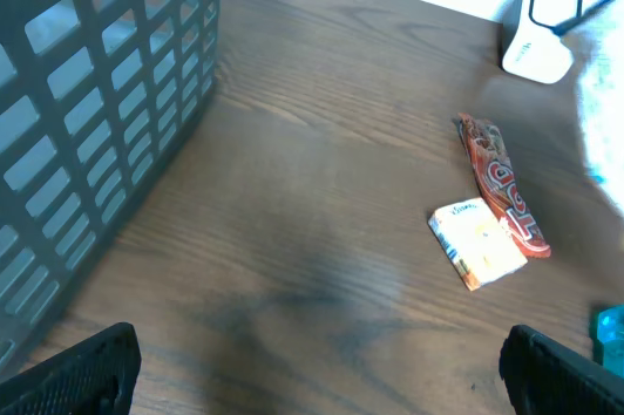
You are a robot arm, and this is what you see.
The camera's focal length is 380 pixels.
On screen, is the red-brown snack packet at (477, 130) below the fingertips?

No.

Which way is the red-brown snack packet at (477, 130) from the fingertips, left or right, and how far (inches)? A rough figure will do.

Estimate: 7in to the right.

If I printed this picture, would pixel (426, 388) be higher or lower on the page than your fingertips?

In the picture, pixel (426, 388) appears lower than the fingertips.

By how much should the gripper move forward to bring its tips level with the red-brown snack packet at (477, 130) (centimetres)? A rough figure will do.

35cm more.

